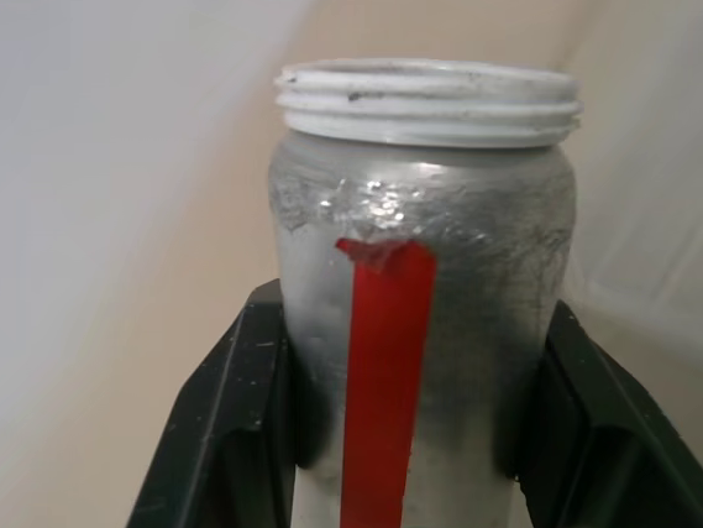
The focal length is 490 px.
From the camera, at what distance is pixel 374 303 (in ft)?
0.198

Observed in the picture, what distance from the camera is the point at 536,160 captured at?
2.38 inches

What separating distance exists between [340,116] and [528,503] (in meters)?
0.062

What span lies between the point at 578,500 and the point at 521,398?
0.047 feet

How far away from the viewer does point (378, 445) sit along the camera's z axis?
0.222 feet

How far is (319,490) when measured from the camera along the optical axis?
7.6cm

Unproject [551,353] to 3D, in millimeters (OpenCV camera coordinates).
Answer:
(29, 13, 71)

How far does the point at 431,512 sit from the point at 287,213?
49 millimetres

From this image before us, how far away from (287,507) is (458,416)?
0.027 metres

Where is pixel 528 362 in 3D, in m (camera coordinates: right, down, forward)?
(0.024, 0.014, 0.067)

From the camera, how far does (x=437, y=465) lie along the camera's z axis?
0.069 m

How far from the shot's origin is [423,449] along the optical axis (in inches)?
2.66

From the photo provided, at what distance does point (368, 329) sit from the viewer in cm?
6.2

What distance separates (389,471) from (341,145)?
0.046 metres

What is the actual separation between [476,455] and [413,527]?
1.4 cm

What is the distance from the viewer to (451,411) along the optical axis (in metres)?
0.065

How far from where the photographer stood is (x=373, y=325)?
0.201 ft

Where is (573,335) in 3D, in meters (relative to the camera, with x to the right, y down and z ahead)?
(0.034, 0.011, 0.074)
